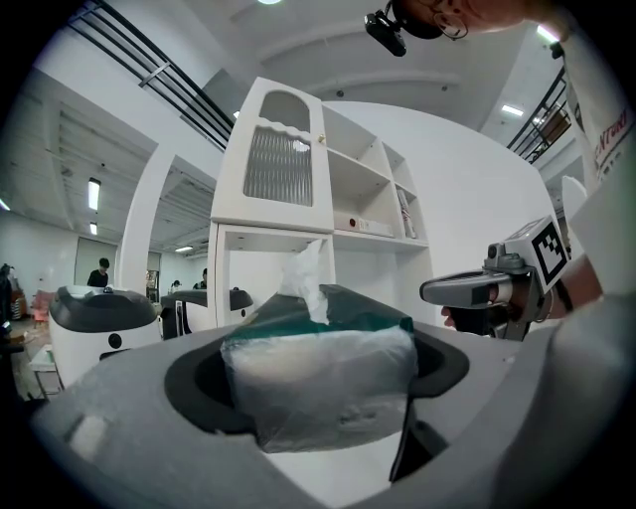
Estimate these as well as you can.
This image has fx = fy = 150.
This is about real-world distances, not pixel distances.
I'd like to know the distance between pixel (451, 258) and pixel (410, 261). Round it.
Roughly 25cm

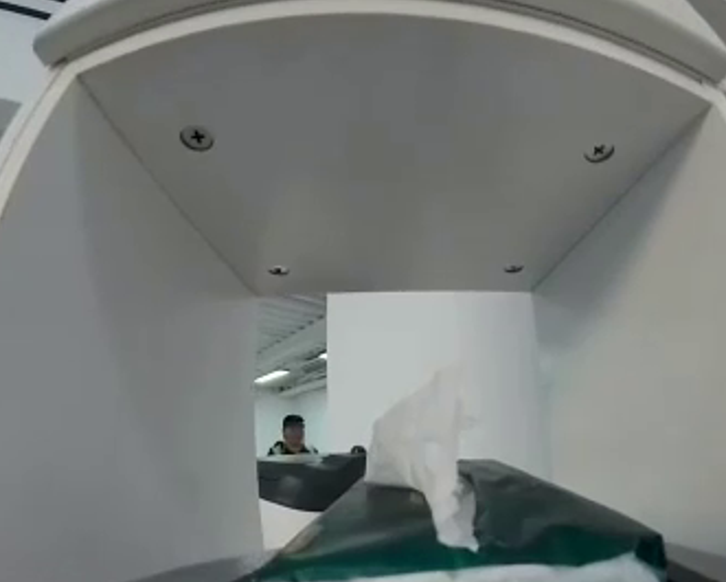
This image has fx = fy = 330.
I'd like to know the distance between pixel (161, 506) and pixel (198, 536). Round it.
Roughly 4cm

